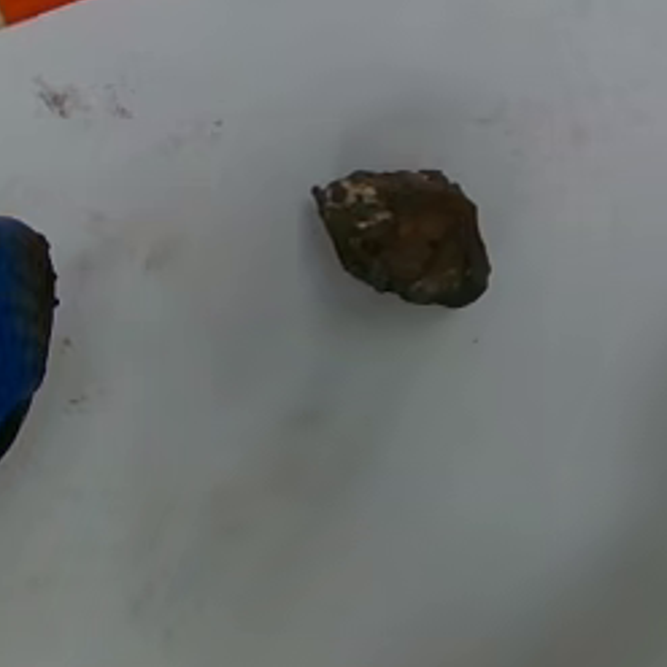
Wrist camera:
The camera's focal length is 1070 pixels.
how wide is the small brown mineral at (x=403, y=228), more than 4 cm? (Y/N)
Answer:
N.
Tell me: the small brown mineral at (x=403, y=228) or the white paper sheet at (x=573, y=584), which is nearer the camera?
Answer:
The small brown mineral.
